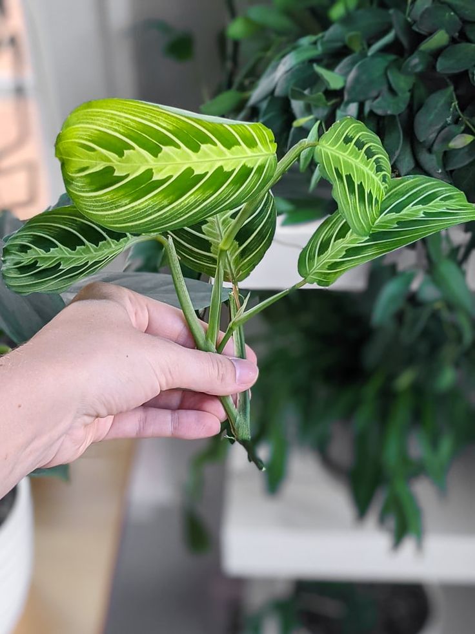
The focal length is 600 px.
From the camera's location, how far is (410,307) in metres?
0.62

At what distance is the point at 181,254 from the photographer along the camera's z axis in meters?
0.30

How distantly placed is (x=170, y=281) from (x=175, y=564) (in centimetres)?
95

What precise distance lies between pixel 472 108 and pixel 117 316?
0.22 m

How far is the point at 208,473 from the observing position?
1090 mm

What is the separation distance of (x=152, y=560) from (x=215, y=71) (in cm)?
91

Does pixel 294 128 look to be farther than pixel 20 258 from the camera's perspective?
Yes

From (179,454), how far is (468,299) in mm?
692

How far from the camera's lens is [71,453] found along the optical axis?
35 cm

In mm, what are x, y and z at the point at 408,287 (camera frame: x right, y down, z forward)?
(146, -25, 510)

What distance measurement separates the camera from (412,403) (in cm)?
71

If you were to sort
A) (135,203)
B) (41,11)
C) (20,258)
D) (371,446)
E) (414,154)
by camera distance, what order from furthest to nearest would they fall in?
(371,446) → (41,11) → (414,154) → (20,258) → (135,203)

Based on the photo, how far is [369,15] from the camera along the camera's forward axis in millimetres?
390

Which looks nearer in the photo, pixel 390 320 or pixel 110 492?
pixel 390 320

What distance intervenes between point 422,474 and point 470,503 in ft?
0.33

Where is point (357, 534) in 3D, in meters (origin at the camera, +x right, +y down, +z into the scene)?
(0.16, 0.28, 0.77)

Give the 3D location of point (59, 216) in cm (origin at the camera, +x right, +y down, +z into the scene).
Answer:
(-8, -5, 27)

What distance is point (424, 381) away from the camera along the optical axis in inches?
28.2

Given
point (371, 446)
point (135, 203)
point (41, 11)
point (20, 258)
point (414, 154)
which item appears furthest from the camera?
point (371, 446)

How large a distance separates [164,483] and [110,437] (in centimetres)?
74

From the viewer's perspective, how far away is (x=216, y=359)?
300 millimetres

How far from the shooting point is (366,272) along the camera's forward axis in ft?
1.45
